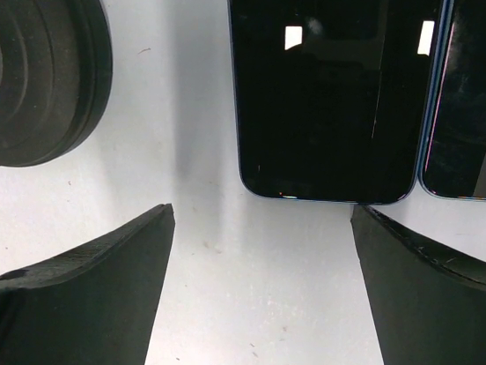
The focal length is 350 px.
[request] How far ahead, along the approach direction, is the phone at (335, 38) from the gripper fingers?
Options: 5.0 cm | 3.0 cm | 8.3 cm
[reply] 3.0 cm
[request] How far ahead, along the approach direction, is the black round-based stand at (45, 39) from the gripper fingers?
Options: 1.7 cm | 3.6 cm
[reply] 3.6 cm
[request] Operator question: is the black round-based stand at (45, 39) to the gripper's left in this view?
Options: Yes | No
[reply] Yes
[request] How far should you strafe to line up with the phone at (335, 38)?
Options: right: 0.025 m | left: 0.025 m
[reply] right: 0.025 m
